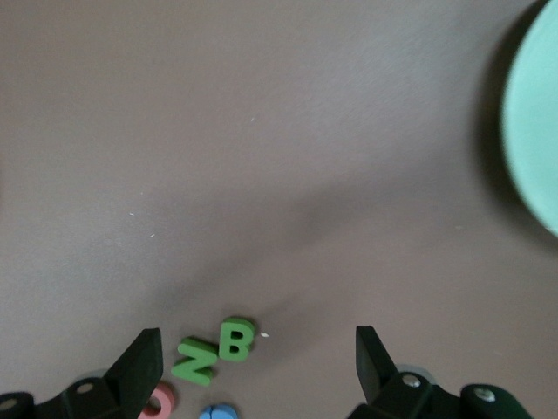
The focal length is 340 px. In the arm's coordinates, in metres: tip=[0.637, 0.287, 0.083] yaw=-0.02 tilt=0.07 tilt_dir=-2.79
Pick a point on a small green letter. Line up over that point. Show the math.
Small green letter: at (237, 331)
Where the gripper would land: (272, 275)
Offset right in the picture ≈ -0.026 m
Offset up in the picture ≈ -0.039 m
Picture right, in the arm's axes = (cos(yaw), sin(yaw)) = (cos(-0.02), sin(-0.02)) = (1.000, -0.020)
Picture up, in the arm's axes = (-sin(yaw), cos(yaw)) = (0.020, 1.000)
Move = offset right × picture right + offset up × picture up = -0.026 × (1.000, -0.020) + (-0.039) × (0.020, 1.000) = (-0.027, -0.038) m
New position = tip + move = (0.637, 0.287) + (-0.027, -0.038) = (0.610, 0.249) m
Length of the move = √((-0.027)² + (-0.038)²) = 0.047 m
Lined up already (within 0.02 m)? 0.047 ≥ 0.02, so no
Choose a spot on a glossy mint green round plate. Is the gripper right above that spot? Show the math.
Glossy mint green round plate: at (529, 106)
Where the gripper would land: (272, 275)
Offset right in the picture ≈ 0.168 m
Offset up in the picture ≈ 0.117 m
Picture right, in the arm's axes = (cos(yaw), sin(yaw)) = (cos(-0.02), sin(-0.02)) = (1.000, -0.020)
Picture up, in the arm's axes = (-sin(yaw), cos(yaw)) = (0.020, 1.000)
Move = offset right × picture right + offset up × picture up = 0.168 × (1.000, -0.020) + 0.117 × (0.020, 1.000) = (0.170, 0.114) m
New position = tip + move = (0.637, 0.287) + (0.170, 0.114) = (0.807, 0.401) m
Length of the move = √(0.170² + 0.114²) = 0.205 m
Lined up (within 0.02 m)? 0.205 ≥ 0.02, so no
